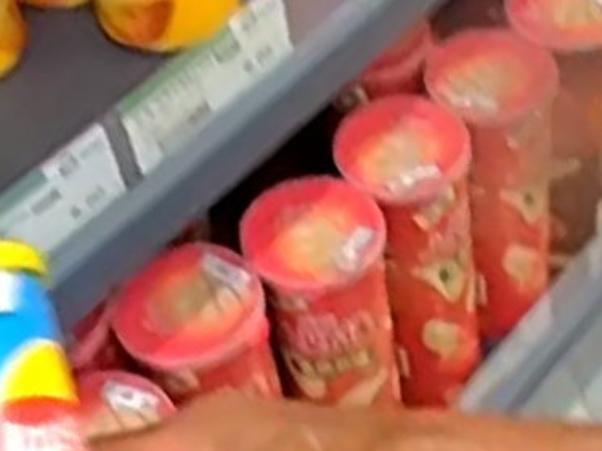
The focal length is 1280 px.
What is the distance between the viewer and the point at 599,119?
2.486 ft

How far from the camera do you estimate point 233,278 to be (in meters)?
0.630

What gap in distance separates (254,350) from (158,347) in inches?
1.78

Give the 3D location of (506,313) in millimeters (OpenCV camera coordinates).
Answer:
(127, 55, 789)

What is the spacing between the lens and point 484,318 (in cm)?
78.4

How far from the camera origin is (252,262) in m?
0.633

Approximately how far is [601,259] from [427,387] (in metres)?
0.170

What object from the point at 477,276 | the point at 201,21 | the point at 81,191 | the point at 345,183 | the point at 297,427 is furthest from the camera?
the point at 477,276

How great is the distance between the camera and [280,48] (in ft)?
1.893

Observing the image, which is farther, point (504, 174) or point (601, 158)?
point (601, 158)

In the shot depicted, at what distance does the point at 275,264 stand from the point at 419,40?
0.184m

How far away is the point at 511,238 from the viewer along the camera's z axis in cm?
75.5

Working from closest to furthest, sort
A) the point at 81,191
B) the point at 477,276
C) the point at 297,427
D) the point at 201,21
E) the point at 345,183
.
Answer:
the point at 297,427
the point at 81,191
the point at 201,21
the point at 345,183
the point at 477,276

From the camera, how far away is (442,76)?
0.712 meters

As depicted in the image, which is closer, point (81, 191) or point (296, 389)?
point (81, 191)

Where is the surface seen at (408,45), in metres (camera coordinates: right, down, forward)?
(0.062, -0.103, 0.738)

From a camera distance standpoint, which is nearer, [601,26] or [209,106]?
[209,106]

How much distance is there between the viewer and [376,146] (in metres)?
0.681

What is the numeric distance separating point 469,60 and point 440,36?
0.033 meters

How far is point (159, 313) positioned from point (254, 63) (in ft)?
0.434

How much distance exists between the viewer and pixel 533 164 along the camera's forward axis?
71.7 centimetres

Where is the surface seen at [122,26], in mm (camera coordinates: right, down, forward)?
(-80, -90, 590)

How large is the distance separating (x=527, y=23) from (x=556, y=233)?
0.156 meters
